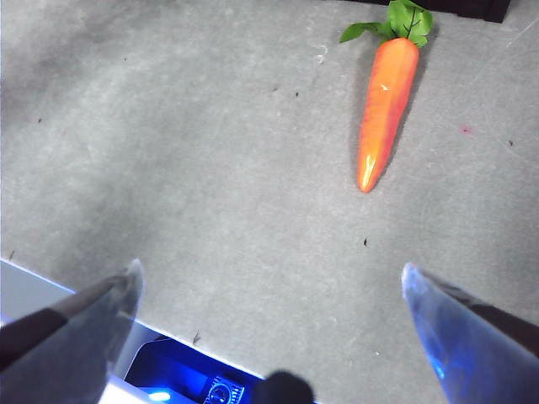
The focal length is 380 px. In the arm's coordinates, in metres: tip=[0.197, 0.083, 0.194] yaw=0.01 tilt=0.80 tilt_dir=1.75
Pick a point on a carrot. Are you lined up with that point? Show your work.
Carrot: pixel (408, 23)
Going straight down, the gripper lands at: (314, 327)
Error right in the picture ≈ 0.098 m
Error up in the picture ≈ 0.260 m
Picture right, in the arm's axes = (cos(yaw), sin(yaw)) = (cos(0.01), sin(0.01)) = (1.000, 0.010)
Picture up, in the arm's axes = (-sin(yaw), cos(yaw)) = (-0.010, 1.000)
Move = error right * picture right + error up * picture up = 0.098 * (1.000, 0.010) + 0.260 * (-0.010, 1.000) = (0.095, 0.261) m
Goal = tip + move = (0.197, 0.083) + (0.095, 0.261) = (0.292, 0.344) m
Length of the move = sqrt(0.095^2 + 0.261^2) = 0.278 m
Lined up (within 0.02 m)? 0.278 >= 0.02, so no
